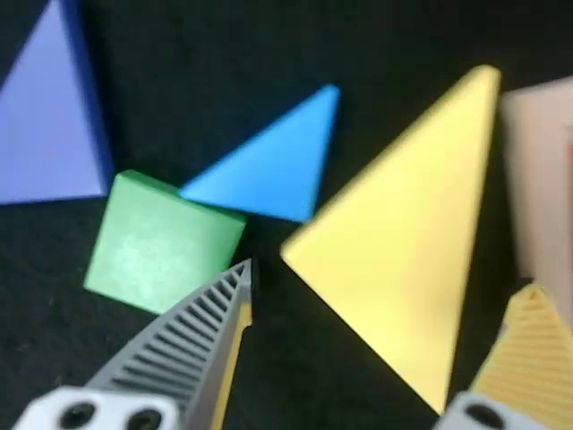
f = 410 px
How much is the width of the green square at 157,243? I need it in mm.
33 mm
Depth estimate for the purple triangle at 46,117, please. I need it in mm.
99 mm
